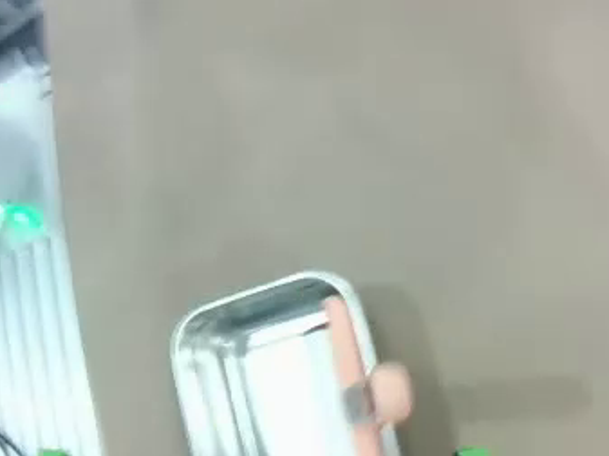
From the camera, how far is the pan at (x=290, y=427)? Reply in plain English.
Approximately 430 millimetres.
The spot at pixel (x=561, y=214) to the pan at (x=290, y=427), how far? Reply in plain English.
That's roughly 228 millimetres.
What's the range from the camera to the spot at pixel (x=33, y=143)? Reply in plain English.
Looks like 763 millimetres.
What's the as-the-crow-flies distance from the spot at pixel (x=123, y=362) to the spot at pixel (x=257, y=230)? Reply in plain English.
Approximately 149 millimetres.
